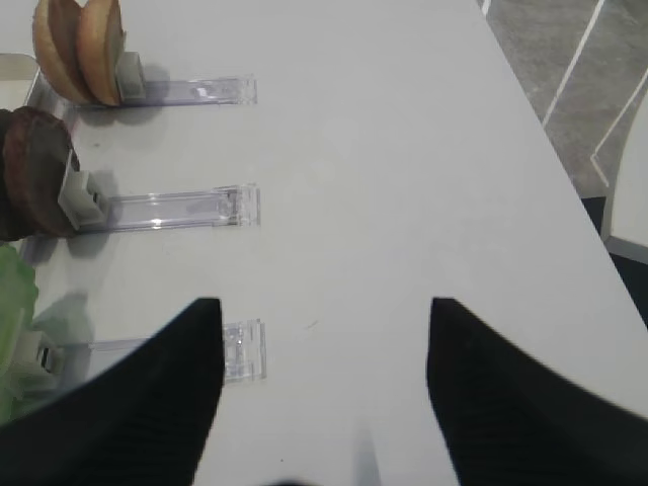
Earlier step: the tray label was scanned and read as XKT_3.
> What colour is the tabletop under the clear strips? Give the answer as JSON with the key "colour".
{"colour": "white"}
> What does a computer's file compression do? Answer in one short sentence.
It makes files take up less storage space.
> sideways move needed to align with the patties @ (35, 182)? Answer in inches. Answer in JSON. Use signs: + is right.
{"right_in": -7.4}
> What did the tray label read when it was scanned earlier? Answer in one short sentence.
The tray label read XKT_3.
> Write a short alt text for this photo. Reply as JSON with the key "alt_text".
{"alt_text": "Round food-like pieces beside clear plastic strips on a white table, with dark gripper fingers in the foreground"}
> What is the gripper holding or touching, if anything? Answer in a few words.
Nothing, it looks empty
